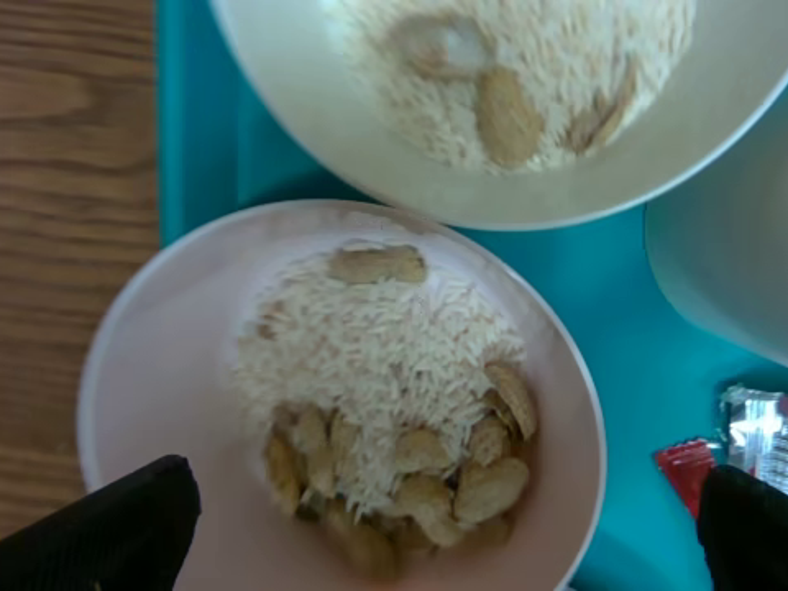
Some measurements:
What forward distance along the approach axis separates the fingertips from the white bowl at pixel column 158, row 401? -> 4.1 centimetres.
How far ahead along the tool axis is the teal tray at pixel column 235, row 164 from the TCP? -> Something like 8.1 centimetres.
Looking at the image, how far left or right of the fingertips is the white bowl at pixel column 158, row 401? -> That's 7.5 centimetres to the left.
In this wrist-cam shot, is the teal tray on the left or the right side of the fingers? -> From what I can see, left.
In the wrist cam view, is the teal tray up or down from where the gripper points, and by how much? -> Shift 3.9 centimetres up to line up.
